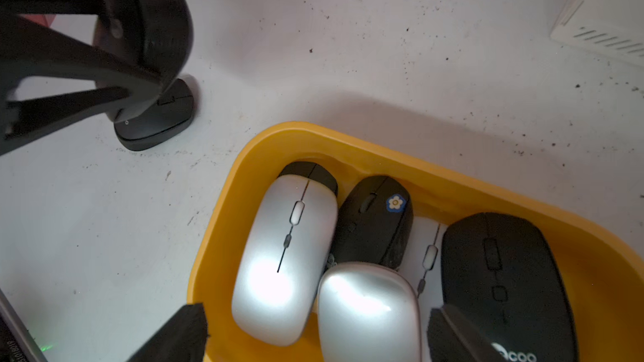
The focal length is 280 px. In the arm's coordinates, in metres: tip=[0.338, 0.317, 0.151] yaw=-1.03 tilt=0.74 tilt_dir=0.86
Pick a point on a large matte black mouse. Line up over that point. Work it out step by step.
Large matte black mouse: at (507, 289)
Spot straight below the gripper: (359, 286)
Error right in the image ≈ 0.078 m
Error up in the image ≈ 0.001 m
Image right, in the arm's axes = (cos(yaw), sin(yaw)) = (cos(-1.03), sin(-1.03)) = (0.515, -0.857)
Image up, in the arm's axes = (-sin(yaw), cos(yaw)) = (0.857, 0.515)
Move = error right × image right + error up × image up = 0.078 × (0.515, -0.857) + 0.001 × (0.857, 0.515) = (0.041, -0.066) m
New position = tip + move = (0.338, 0.317) + (0.041, -0.066) = (0.379, 0.251) m
Distance to move = √(0.041² + (-0.066)²) = 0.078 m
Lined up to begin with (within 0.02 m)? 0.078 ≥ 0.02, so no
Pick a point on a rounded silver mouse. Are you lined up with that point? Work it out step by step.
Rounded silver mouse: at (369, 324)
Spot straight below the gripper: (359, 286)
Error right in the image ≈ 0.004 m
Error up in the image ≈ -0.018 m
Image right, in the arm's axes = (cos(yaw), sin(yaw)) = (cos(-1.03), sin(-1.03)) = (0.515, -0.857)
Image up, in the arm's axes = (-sin(yaw), cos(yaw)) = (0.857, 0.515)
Move = error right × image right + error up × image up = 0.004 × (0.515, -0.857) + (-0.018) × (0.857, 0.515) = (-0.013, -0.013) m
New position = tip + move = (0.338, 0.317) + (-0.013, -0.013) = (0.325, 0.304) m
Distance to move = √((-0.013)² + (-0.013)²) = 0.018 m
Lined up (within 0.02 m)? 0.018 < 0.02, so yes
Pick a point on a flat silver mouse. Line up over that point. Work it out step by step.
Flat silver mouse: at (286, 259)
Spot straight below the gripper: (359, 286)
Error right in the image ≈ -0.050 m
Error up in the image ≈ 0.012 m
Image right, in the arm's axes = (cos(yaw), sin(yaw)) = (cos(-1.03), sin(-1.03)) = (0.515, -0.857)
Image up, in the arm's axes = (-sin(yaw), cos(yaw)) = (0.857, 0.515)
Move = error right × image right + error up × image up = -0.050 × (0.515, -0.857) + 0.012 × (0.857, 0.515) = (-0.015, 0.049) m
New position = tip + move = (0.338, 0.317) + (-0.015, 0.049) = (0.323, 0.366) m
Distance to move = √((-0.015)² + 0.049²) = 0.051 m
Lined up to begin with (within 0.02 m)? 0.051 ≥ 0.02, so no
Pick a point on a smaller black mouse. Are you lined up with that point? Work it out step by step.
Smaller black mouse: at (372, 224)
Spot straight below the gripper: (359, 286)
Error right in the image ≈ 0.006 m
Error up in the image ≈ 0.034 m
Image right, in the arm's axes = (cos(yaw), sin(yaw)) = (cos(-1.03), sin(-1.03)) = (0.515, -0.857)
Image up, in the arm's axes = (-sin(yaw), cos(yaw)) = (0.857, 0.515)
Move = error right × image right + error up × image up = 0.006 × (0.515, -0.857) + 0.034 × (0.857, 0.515) = (0.032, 0.012) m
New position = tip + move = (0.338, 0.317) + (0.032, 0.012) = (0.370, 0.329) m
Distance to move = √(0.032² + 0.012²) = 0.034 m
Lined up (within 0.02 m)? 0.034 ≥ 0.02, so no
